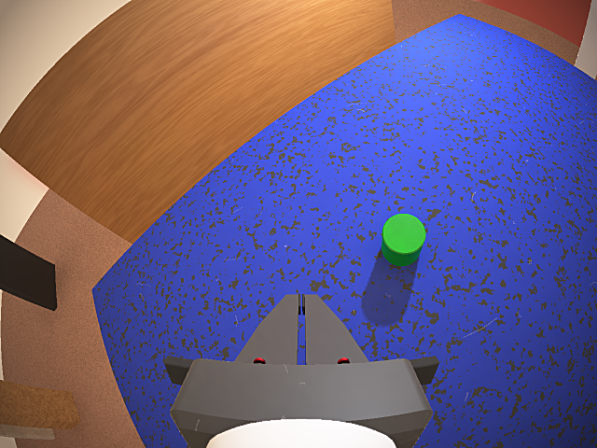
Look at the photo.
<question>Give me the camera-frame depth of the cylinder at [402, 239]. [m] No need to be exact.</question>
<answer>Approximately 0.21 metres.</answer>
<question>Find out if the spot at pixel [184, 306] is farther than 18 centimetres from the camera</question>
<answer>Yes.</answer>
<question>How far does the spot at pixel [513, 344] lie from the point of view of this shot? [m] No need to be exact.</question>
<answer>Approximately 0.17 metres.</answer>
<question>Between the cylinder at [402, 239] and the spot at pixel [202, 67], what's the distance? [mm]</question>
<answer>Approximately 515 millimetres.</answer>
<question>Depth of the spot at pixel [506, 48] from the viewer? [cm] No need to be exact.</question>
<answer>Approximately 35 centimetres.</answer>
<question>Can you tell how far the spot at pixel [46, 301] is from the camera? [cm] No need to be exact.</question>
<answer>Approximately 157 centimetres.</answer>
